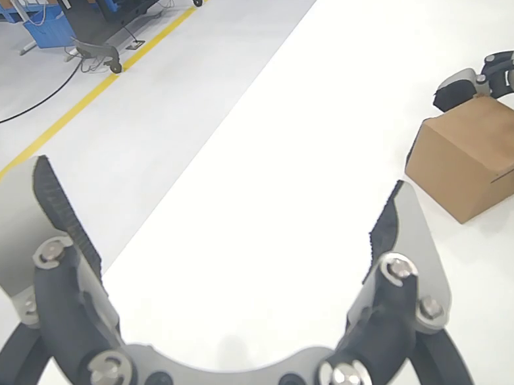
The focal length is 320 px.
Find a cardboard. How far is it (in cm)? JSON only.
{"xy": [475, 154], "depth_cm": 26.9}
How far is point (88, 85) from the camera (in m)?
2.051
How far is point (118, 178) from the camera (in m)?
1.383
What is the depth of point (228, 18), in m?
2.235
